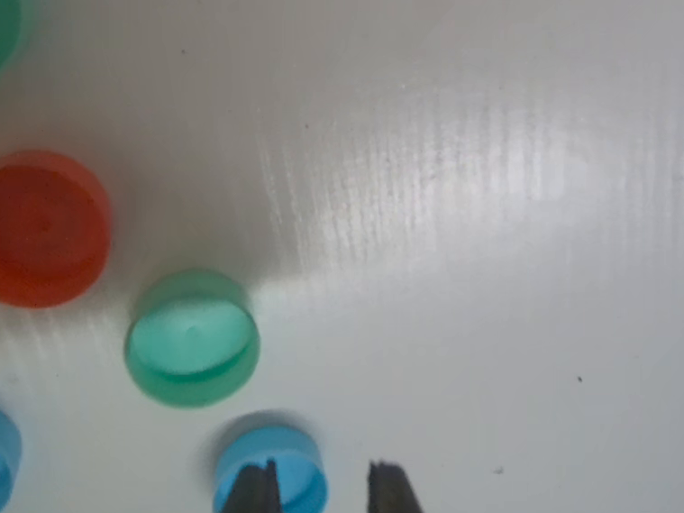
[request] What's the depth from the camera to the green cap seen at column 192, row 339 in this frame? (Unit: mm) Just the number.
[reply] 128
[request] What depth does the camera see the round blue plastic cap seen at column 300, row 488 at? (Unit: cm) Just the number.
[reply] 15.2
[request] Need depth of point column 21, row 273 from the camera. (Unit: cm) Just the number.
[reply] 11.3
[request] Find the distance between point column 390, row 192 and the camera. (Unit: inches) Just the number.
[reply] 4.9
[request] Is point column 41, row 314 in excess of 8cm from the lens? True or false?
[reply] True.
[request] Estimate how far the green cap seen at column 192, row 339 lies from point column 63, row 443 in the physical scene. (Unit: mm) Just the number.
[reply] 37
